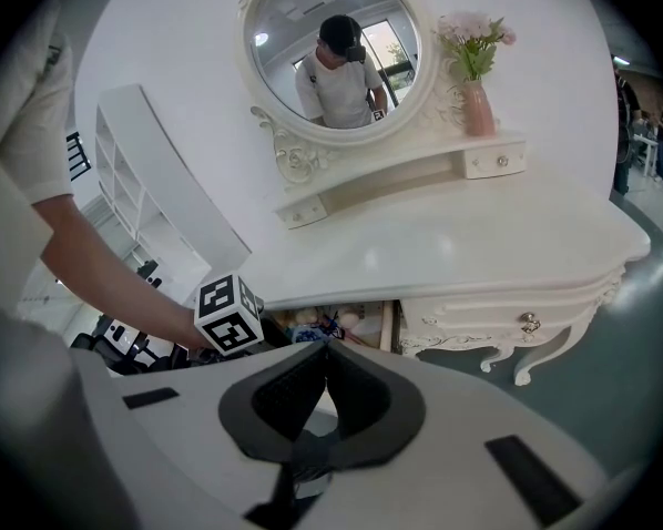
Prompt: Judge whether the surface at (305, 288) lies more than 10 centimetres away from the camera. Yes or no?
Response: Yes

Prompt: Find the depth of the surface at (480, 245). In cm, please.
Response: 19.4

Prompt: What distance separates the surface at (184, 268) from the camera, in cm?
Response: 112.6

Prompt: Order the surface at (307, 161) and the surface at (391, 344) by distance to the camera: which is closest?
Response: surface at (391, 344)

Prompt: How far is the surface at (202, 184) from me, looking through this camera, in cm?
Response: 69.5

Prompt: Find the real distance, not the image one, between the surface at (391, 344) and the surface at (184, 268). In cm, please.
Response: 158.0

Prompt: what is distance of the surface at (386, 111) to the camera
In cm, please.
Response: 35.8

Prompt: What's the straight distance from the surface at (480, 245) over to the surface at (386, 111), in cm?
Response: 43.7

